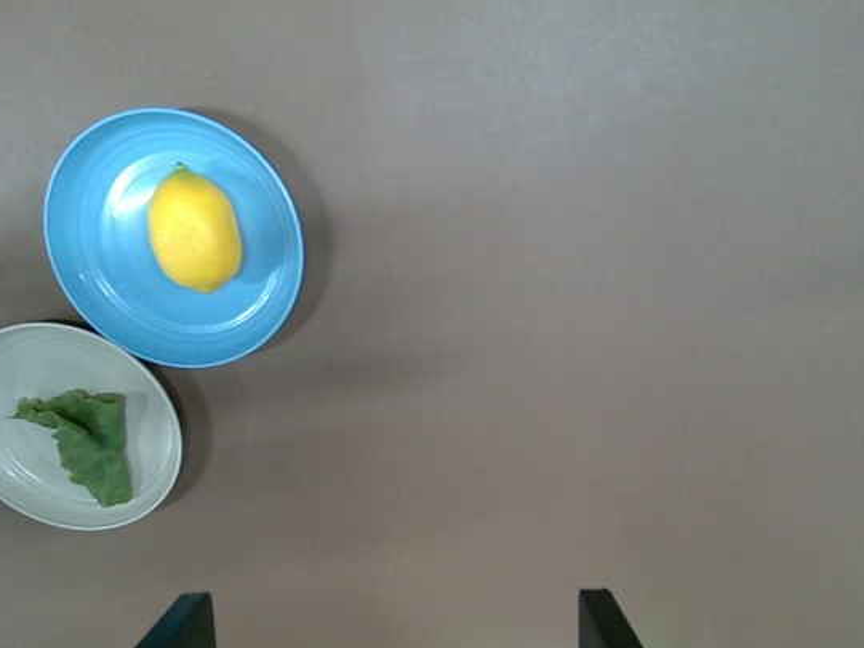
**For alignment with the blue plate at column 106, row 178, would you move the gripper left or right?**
Left

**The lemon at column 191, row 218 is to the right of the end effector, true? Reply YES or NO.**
NO

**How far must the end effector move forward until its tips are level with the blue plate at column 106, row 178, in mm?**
~333 mm

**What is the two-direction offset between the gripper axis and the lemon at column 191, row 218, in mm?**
Left 159 mm; up 136 mm

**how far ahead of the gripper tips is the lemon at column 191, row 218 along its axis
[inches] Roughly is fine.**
~11 in

